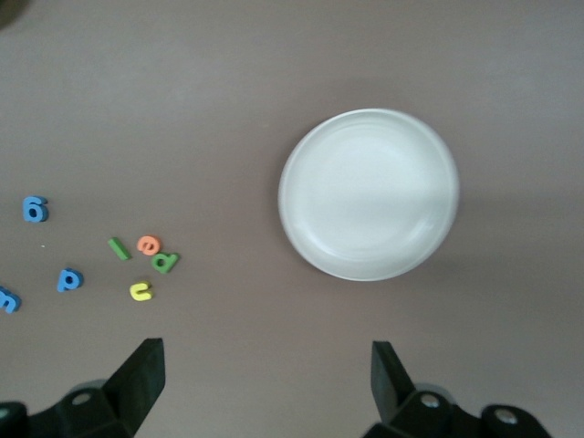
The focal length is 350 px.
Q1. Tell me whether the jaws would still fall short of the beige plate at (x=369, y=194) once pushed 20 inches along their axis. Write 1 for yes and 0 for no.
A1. 0

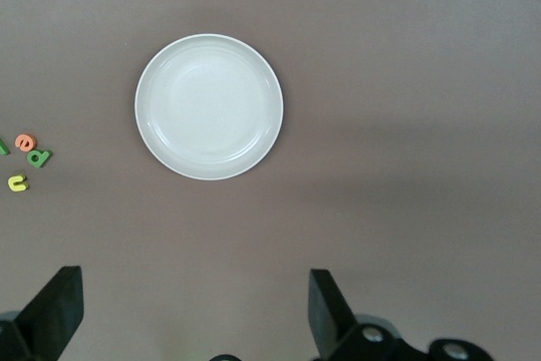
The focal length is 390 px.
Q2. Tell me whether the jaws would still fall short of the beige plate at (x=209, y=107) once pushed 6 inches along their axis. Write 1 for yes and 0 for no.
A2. 1

